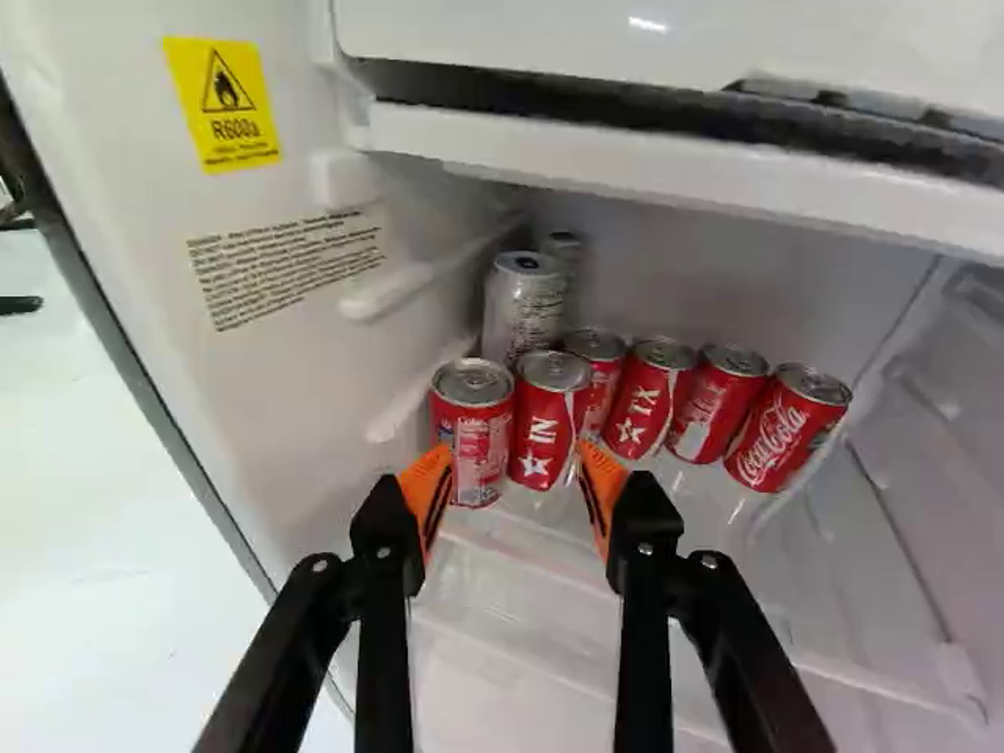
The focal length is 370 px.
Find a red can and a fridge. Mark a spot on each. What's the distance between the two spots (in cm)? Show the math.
Red can: pixel (803, 403), depth ~ 27.4 cm
Fridge: pixel (276, 192), depth ~ 13.2 cm
Gap in the image plane ~ 30.8 cm
Depth gap = 27.4 - 13.2 = 14.2 cm
Distance = sqrt(gap in the image plane**2 + depth gap**2) = sqrt(30.8**2 + 14.2**2) = 33.9 cm
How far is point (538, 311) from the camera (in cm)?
27.8
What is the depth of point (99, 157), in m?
0.086
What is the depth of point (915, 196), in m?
0.104
